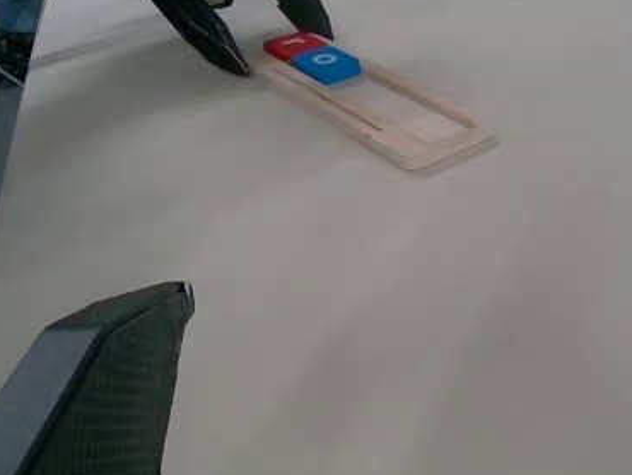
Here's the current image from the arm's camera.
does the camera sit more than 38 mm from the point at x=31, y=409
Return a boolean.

True

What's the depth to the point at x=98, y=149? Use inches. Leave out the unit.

14.5

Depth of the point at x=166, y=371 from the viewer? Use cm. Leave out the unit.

9.4

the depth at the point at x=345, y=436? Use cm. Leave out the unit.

18.9

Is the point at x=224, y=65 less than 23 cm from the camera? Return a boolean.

False

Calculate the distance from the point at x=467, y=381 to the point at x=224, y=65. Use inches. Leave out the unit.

11.5

